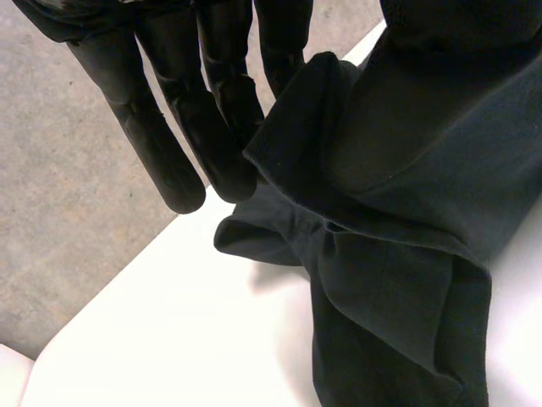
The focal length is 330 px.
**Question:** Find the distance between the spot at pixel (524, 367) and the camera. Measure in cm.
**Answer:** 15.3

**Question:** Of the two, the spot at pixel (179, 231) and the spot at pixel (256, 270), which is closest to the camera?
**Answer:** spot at pixel (256, 270)

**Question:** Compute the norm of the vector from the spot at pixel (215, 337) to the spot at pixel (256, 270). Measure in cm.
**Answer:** 8.3

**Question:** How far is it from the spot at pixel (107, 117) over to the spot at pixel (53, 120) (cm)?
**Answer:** 8.9

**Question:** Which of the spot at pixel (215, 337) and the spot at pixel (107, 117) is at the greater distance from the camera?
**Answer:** spot at pixel (107, 117)

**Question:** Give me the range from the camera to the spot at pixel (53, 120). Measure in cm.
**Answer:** 59.9

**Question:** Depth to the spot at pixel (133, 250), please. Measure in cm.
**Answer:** 70.0

